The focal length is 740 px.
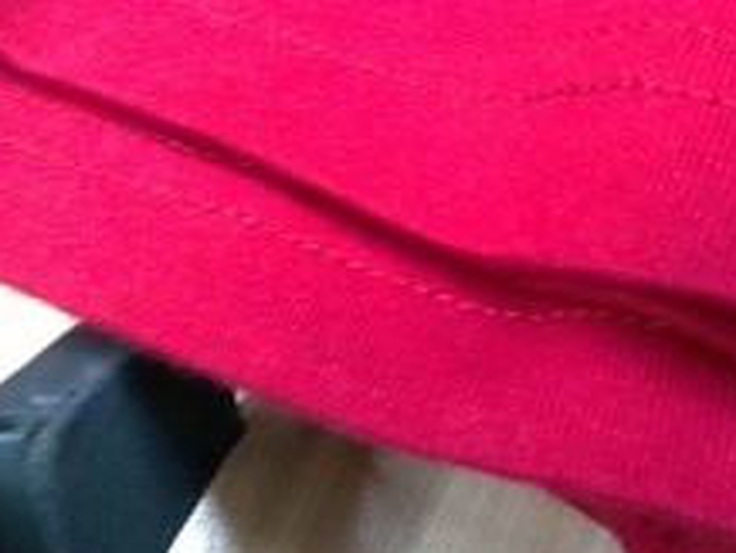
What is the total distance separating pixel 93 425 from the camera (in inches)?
2.76

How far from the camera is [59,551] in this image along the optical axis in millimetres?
66

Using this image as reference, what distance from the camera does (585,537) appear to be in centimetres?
9.2

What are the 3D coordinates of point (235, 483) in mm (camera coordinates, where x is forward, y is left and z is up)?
(103, 17, -28)

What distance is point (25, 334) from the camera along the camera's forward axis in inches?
4.61

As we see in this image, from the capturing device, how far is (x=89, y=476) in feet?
0.228

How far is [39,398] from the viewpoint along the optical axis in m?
0.069

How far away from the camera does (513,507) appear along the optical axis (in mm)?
95

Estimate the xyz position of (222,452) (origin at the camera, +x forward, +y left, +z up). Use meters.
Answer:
(0.098, 0.018, -0.023)

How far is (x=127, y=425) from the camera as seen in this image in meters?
0.075

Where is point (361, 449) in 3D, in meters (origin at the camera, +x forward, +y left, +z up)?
(0.102, 0.001, -0.024)

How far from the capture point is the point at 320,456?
0.336ft

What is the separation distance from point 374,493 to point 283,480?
13mm
